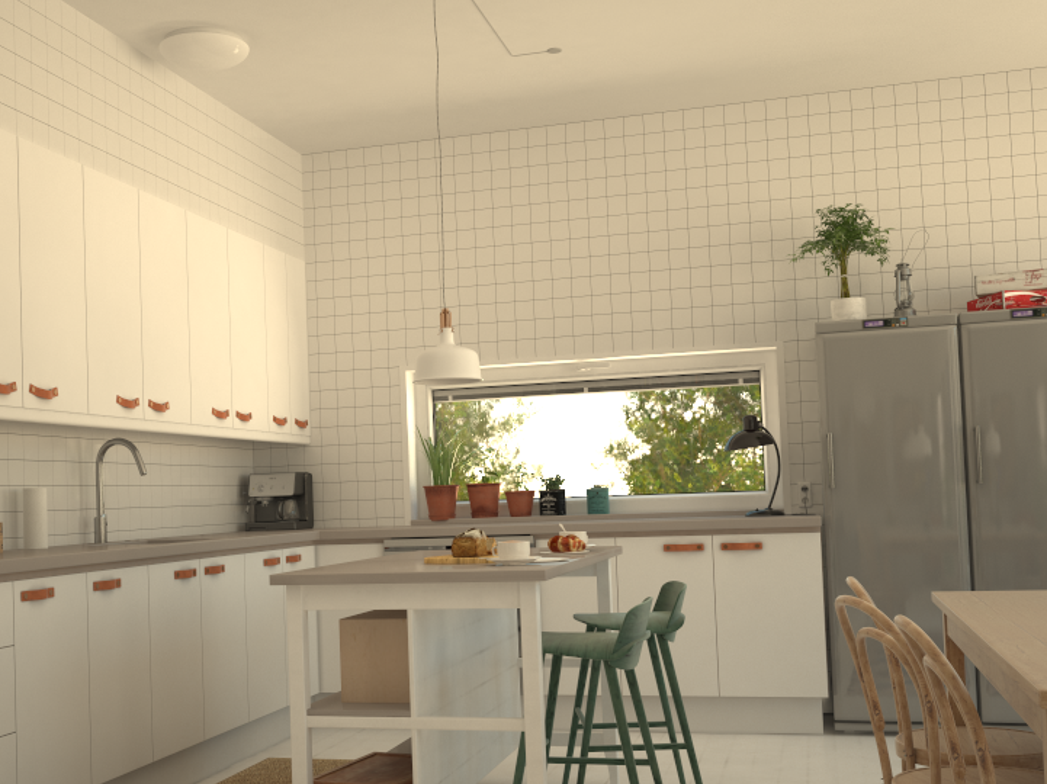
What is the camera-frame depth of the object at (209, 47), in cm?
508.0
